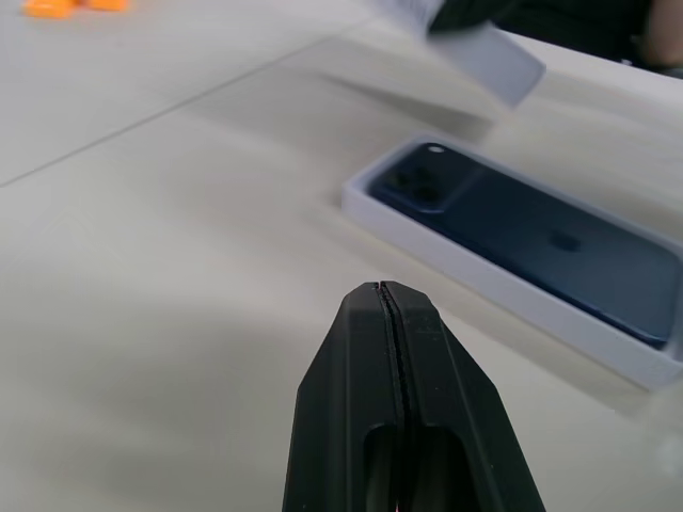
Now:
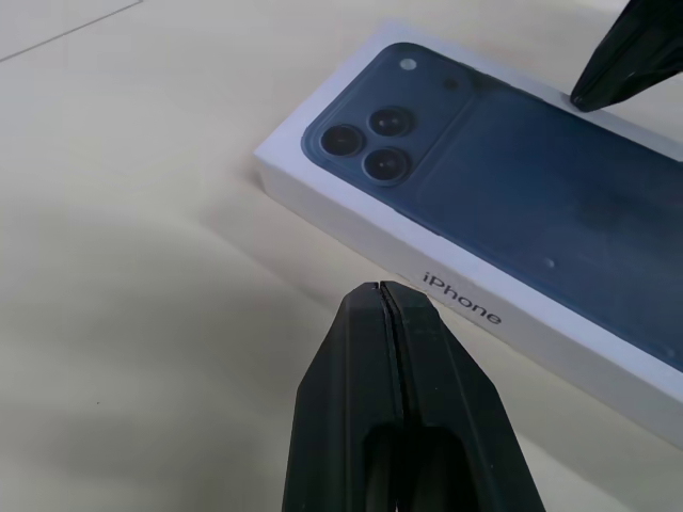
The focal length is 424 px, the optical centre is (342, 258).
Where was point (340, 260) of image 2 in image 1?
[391, 253]
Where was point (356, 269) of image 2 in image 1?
[402, 259]
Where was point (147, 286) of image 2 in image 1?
[259, 263]
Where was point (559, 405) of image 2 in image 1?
[549, 352]
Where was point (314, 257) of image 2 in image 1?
[372, 251]
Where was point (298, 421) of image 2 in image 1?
on the gripper
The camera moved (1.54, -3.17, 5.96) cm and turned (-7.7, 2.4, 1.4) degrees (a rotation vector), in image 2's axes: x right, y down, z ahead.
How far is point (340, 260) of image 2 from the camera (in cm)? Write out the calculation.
Same point in image 1: (391, 253)
Lens distortion: small
Corrected for the turn = (391, 253) rotated by (7.7, -2.4, -1.4) degrees = (373, 195)
Shift in y = 195 - 260 = -65 px
Pixels from centre = 195 - 258 = -63 px
Depth = (focal length · move down - pixels from centre · move ahead) / shift = (424 · (-3.17) - (-63) · 5.96) / (-65) = (-1344.08 - (-375.48)) / (-65) = -968.6 / (-65) = 14.9 cm
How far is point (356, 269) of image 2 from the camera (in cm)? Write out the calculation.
Same point in image 1: (402, 259)
Lens distortion: small
Corrected for the turn = (402, 259) rotated by (7.7, -2.4, -1.4) degrees = (384, 201)
Shift in y = 201 - 269 = -68 px
Pixels from centre = 201 - 258 = -57 px
Depth = (focal length · move down - pixels from centre · move ahead) / shift = (424 · (-3.17) - (-57) · 5.96) / (-68) = (-1344.08 - (-339.72)) / (-68) = -1004.36 / (-68) = 14.8 cm
